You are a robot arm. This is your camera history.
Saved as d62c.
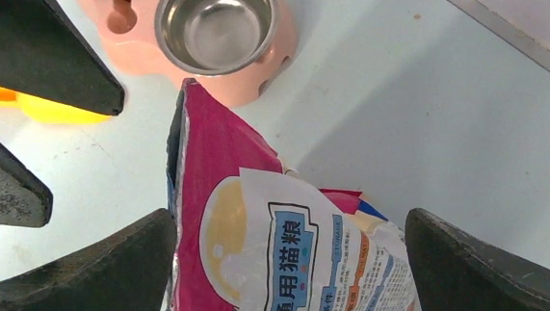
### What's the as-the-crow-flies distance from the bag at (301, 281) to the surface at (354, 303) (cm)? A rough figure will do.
About 5 cm.

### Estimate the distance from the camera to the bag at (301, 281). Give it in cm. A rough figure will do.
About 20 cm.

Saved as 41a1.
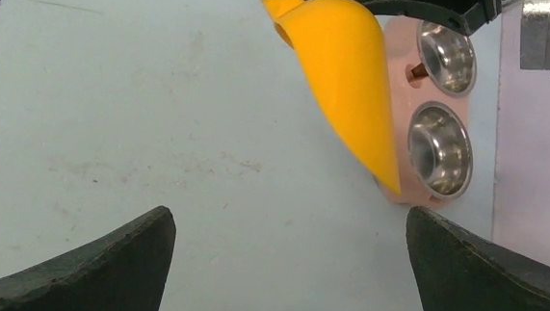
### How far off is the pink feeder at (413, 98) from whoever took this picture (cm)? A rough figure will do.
About 53 cm.

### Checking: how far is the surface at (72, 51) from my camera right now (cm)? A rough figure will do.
About 37 cm.

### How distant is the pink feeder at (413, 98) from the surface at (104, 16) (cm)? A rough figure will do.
About 37 cm.

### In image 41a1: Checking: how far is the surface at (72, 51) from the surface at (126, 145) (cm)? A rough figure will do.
About 9 cm.

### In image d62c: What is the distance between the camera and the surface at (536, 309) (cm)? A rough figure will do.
About 7 cm.

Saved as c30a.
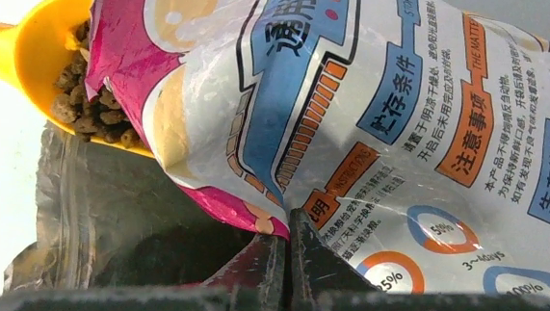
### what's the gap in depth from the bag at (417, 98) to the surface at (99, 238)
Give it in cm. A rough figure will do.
About 8 cm.

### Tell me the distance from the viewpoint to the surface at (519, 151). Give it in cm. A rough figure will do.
About 14 cm.

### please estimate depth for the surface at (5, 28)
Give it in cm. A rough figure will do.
About 17 cm.

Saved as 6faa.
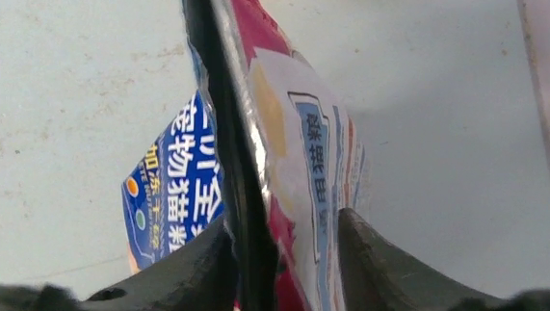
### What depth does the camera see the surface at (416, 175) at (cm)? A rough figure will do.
About 46 cm.

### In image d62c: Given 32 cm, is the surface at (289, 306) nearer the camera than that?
Yep.

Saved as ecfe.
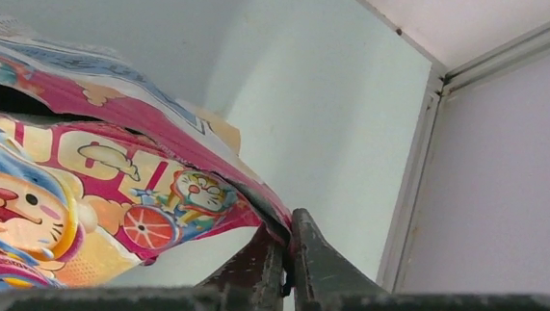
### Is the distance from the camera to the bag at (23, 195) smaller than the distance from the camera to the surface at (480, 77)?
Yep.

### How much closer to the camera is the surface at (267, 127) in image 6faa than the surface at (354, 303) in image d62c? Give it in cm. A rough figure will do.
11 cm.

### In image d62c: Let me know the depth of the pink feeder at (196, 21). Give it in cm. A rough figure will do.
About 49 cm.

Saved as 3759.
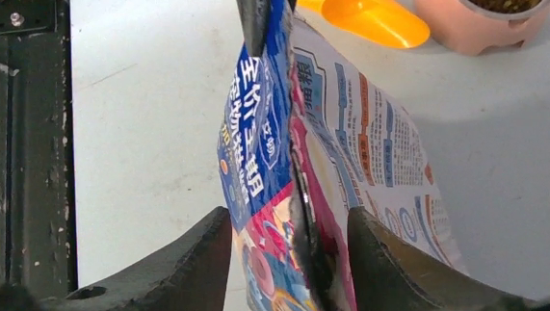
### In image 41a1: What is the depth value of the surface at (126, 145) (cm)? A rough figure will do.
About 38 cm.

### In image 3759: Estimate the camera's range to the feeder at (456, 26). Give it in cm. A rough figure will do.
About 46 cm.

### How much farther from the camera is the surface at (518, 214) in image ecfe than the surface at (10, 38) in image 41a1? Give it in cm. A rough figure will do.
11 cm.

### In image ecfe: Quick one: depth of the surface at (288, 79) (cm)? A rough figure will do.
About 50 cm.

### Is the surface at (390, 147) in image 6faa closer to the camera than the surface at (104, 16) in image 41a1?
Nope.

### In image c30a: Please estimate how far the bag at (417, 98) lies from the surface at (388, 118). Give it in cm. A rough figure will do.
About 1 cm.

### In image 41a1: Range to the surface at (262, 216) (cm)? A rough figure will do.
About 44 cm.

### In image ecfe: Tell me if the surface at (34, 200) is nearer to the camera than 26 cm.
Yep.

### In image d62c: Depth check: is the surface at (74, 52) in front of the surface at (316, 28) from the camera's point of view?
Yep.

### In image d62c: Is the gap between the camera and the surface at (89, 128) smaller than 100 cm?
Yep.

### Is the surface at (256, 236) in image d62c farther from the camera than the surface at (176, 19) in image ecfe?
Nope.

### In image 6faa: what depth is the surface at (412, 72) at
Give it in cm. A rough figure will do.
About 47 cm.

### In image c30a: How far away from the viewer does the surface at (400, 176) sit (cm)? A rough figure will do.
About 13 cm.

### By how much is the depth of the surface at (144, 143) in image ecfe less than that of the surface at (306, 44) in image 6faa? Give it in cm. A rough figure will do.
31 cm.

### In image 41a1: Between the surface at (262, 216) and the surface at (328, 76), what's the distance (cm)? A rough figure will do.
About 27 cm.

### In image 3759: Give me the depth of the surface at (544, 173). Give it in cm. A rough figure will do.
About 44 cm.

